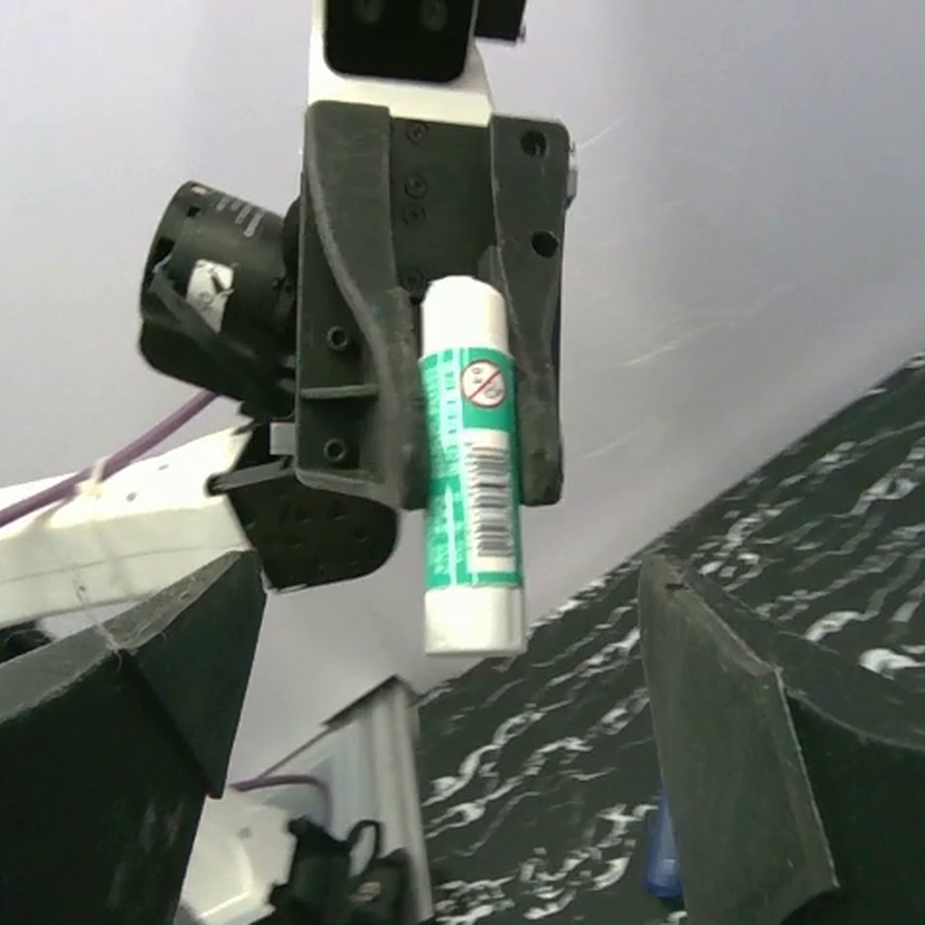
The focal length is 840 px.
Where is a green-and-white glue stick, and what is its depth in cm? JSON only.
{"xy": [471, 463], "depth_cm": 16.1}
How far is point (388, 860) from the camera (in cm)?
66.5
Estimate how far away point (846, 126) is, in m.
0.70
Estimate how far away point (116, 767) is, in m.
0.09
